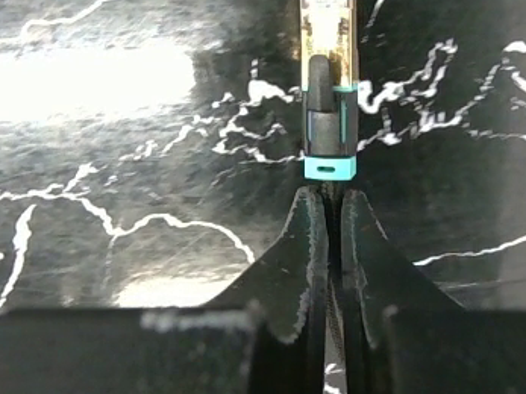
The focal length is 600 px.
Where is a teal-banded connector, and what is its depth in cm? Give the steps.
Pixel: (328, 6)
Endpoints: (303, 84), (357, 82)
Size in the image = sqrt((357 - 303)**2 + (84 - 82)**2) = 54 px
Real size ~ 1.2 cm
Distance from the camera = focal length * real size / size in the image = 600 * 1.2 / 54 = 13.3 cm
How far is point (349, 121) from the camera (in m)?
0.135
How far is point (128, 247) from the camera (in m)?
0.165
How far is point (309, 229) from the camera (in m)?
0.114
